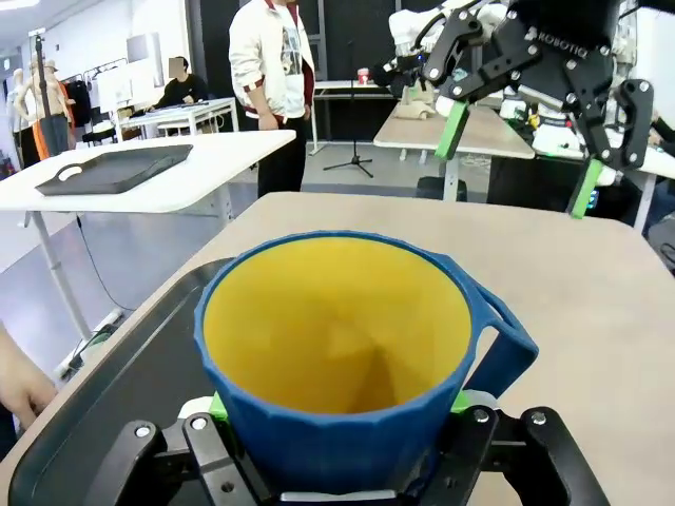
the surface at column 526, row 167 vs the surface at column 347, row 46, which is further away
The surface at column 347, row 46 is more distant.
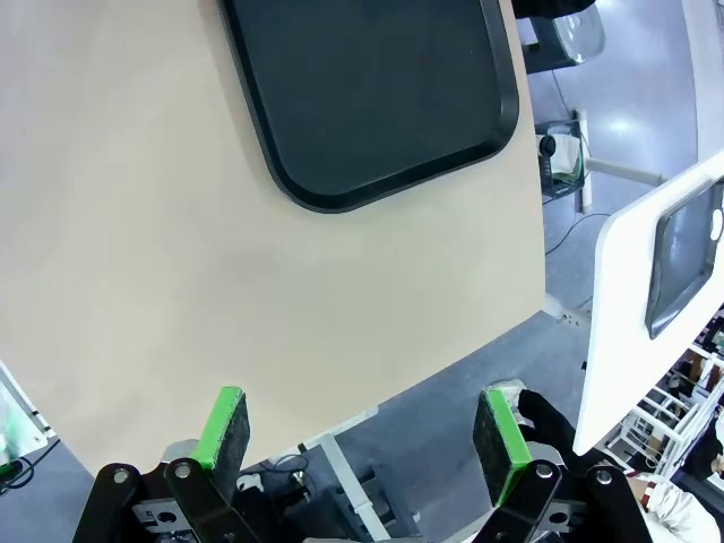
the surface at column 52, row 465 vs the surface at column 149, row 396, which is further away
The surface at column 52, row 465 is more distant.
